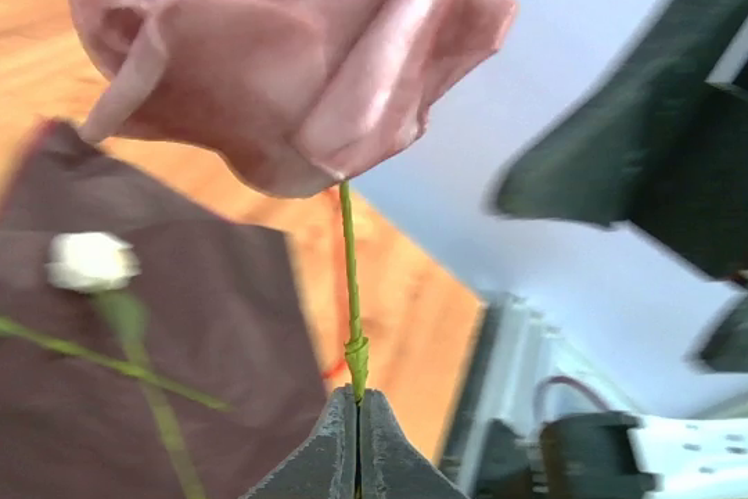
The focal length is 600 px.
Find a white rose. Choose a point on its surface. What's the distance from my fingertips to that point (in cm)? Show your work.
Where the fingertips would meet: at (359, 401), depth ≈ 14.9 cm
White rose: at (92, 257), depth ≈ 38.5 cm
Forward = object depth − fingertip depth = 38.5 − 14.9 = 23.6 cm
Right of the fingertips ≈ -17.5 cm
Down from the fingertips ≈ -6.5 cm
Total distance = √(forward² + right² + down²) = √(23.6² + (-17.5)² + (-6.5)²) = 30.1 cm
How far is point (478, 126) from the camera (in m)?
0.639
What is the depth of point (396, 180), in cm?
70.6
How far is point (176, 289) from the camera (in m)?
0.439
